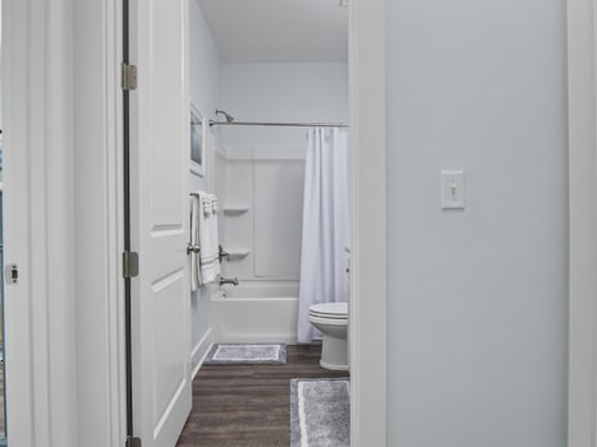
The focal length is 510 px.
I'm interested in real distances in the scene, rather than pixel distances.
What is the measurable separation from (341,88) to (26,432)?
13.6 feet

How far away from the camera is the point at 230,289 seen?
15.1 feet

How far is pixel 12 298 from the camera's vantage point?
1.39 metres

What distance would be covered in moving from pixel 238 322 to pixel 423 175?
289cm

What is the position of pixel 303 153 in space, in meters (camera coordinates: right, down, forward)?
(0.04, -0.65, 4.82)

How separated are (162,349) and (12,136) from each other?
0.99 metres

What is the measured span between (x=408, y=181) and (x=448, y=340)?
0.44 m

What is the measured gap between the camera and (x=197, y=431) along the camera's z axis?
7.68 feet

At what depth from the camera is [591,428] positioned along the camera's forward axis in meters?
1.37

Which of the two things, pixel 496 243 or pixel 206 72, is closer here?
pixel 496 243

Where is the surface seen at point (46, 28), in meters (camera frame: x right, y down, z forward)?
(-0.69, -0.53, 1.37)

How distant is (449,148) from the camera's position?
141 centimetres

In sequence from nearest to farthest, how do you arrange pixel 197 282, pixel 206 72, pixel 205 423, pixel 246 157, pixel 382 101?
1. pixel 382 101
2. pixel 205 423
3. pixel 197 282
4. pixel 206 72
5. pixel 246 157

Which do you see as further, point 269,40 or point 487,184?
point 269,40

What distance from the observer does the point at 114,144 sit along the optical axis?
1554 millimetres

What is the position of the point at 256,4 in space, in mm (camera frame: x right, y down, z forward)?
(-297, -1532, 3582)

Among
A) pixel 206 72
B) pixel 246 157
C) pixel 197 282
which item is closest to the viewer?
pixel 197 282

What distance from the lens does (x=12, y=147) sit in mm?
1368

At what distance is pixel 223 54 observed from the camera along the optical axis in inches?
179

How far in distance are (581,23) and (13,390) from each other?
1.81m

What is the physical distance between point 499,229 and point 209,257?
7.87 feet

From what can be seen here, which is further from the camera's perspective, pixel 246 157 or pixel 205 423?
pixel 246 157

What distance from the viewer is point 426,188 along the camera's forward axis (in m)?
1.41
